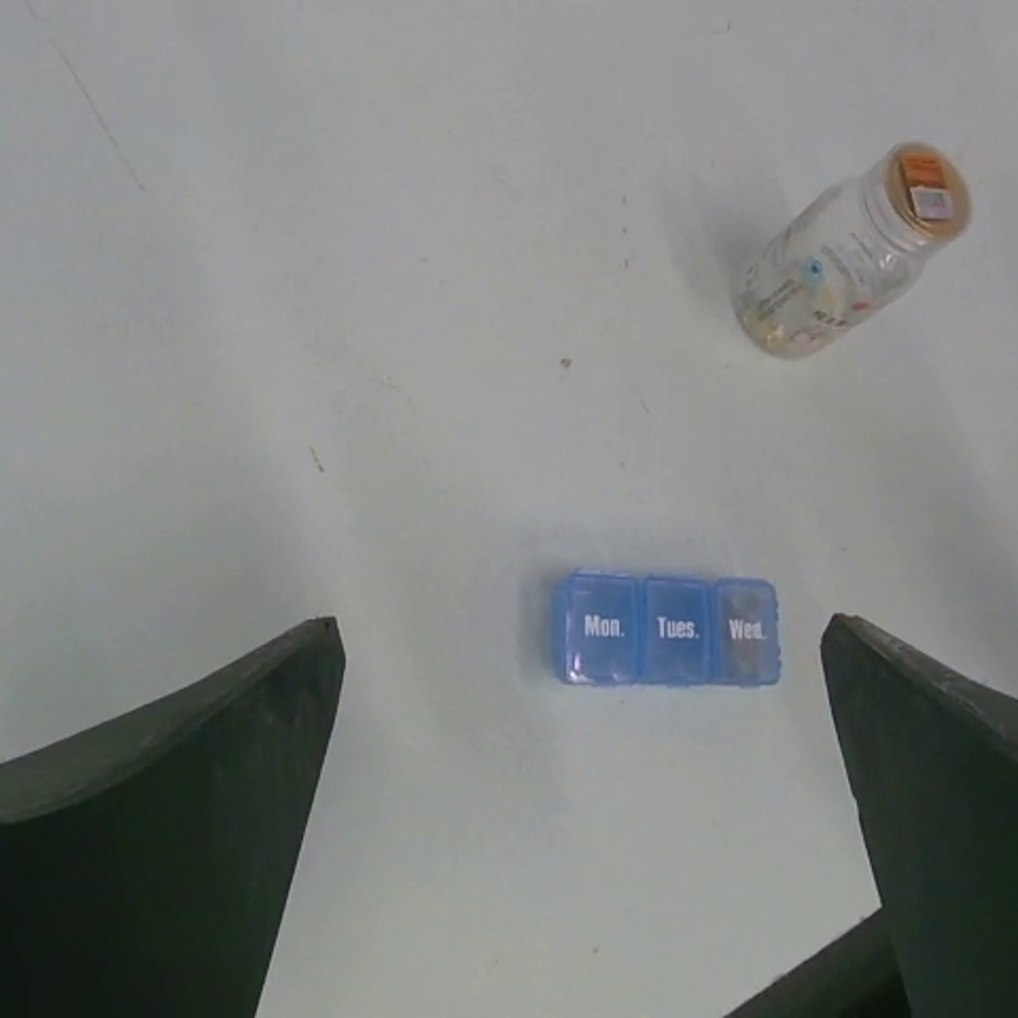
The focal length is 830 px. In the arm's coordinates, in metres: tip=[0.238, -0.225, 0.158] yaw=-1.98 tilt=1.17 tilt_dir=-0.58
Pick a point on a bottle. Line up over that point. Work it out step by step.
Bottle: pixel (849, 255)
Spot straight below the gripper: (431, 670)
Error right in the image ≈ 0.139 m
Error up in the image ≈ 0.151 m
Image right, in the arm's axes = (cos(yaw), sin(yaw)) = (cos(-1.98), sin(-1.98)) = (-0.398, -0.917)
Image up, in the arm's axes = (-sin(yaw), cos(yaw)) = (0.917, -0.398)
Move = error right × image right + error up × image up = 0.139 × (-0.398, -0.917) + 0.151 × (0.917, -0.398) = (0.083, -0.188) m
New position = tip + move = (0.238, -0.225) + (0.083, -0.188) = (0.321, -0.413) m
Length of the move = √(0.083² + (-0.188)²) = 0.206 m
Lined up already (within 0.02 m)? 0.206 ≥ 0.02, so no
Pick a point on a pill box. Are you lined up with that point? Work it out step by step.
Pill box: pixel (622, 630)
Spot straight below the gripper: (431, 670)
Error right in the image ≈ 0.062 m
Error up in the image ≈ 0.013 m
Image right, in the arm's axes = (cos(yaw), sin(yaw)) = (cos(-1.98), sin(-1.98)) = (-0.398, -0.917)
Image up, in the arm's axes = (-sin(yaw), cos(yaw)) = (0.917, -0.398)
Move = error right × image right + error up × image up = 0.062 × (-0.398, -0.917) + 0.013 × (0.917, -0.398) = (-0.013, -0.062) m
New position = tip + move = (0.238, -0.225) + (-0.013, -0.062) = (0.225, -0.287) m
Length of the move = √((-0.013)² + (-0.062)²) = 0.063 m
Lined up (within 0.02 m)? 0.063 ≥ 0.02, so no
